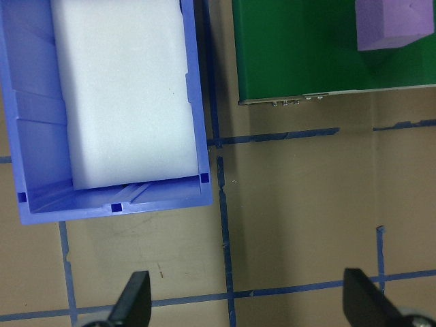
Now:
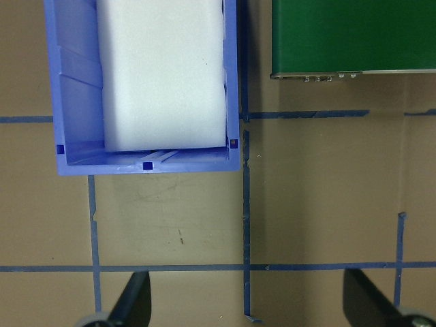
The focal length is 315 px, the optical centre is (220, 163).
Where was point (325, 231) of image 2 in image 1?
[306, 252]
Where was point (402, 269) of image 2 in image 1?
[385, 282]
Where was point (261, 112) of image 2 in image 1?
[233, 136]
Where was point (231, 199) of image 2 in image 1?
[209, 227]
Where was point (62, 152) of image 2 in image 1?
[24, 200]
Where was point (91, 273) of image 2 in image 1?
[68, 317]
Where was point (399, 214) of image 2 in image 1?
[377, 228]
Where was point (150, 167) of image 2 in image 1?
[120, 209]
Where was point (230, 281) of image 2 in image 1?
[215, 311]
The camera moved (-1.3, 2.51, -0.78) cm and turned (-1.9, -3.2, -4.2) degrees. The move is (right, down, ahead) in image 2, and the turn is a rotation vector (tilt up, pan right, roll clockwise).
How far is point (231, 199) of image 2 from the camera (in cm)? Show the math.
Match in image 1: (209, 227)
Lens distortion: small
Corrected for the turn = (209, 227) rotated by (1.9, 3.2, 4.2) degrees = (222, 216)
Parallax in y = 216 − 199 = 17 px
Pixels from centre = 216 − 163 = 53 px
Depth = (focal length × move down − pixels from centre × move ahead) / parallax = (315 × 2.51 − 53 × (-0.78)) / 17 = (790.65 − (-41.34)) / 17 = 831.99 / 17 = 48.9 cm
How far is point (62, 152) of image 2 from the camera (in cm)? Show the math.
Match in image 1: (24, 200)
Lens distortion: small
Corrected for the turn = (24, 200) rotated by (1.9, 3.2, 4.2) degrees = (46, 175)
Parallax in y = 175 − 152 = 23 px
Pixels from centre = 175 − 163 = 12 px
Depth = (focal length × move down − pixels from centre × move ahead) / parallax = (315 × 2.51 − 12 × (-0.78)) / 23 = (790.65 − (-9.36)) / 23 = 800.01 / 23 = 34.8 cm
